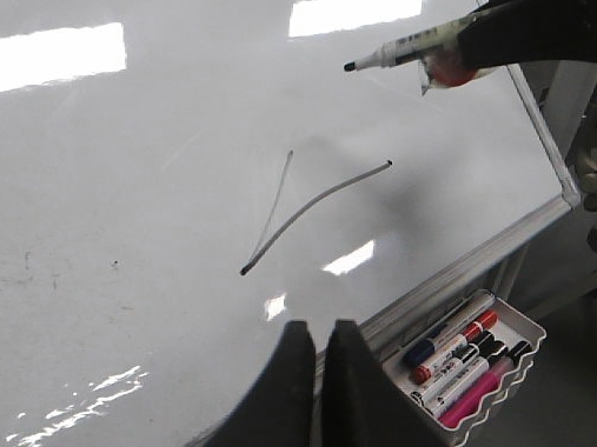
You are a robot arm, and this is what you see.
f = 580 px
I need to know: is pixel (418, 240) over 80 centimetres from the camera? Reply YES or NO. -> NO
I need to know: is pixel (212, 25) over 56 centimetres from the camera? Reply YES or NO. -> NO
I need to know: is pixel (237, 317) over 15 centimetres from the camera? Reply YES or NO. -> YES
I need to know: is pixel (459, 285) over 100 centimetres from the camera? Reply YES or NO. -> NO
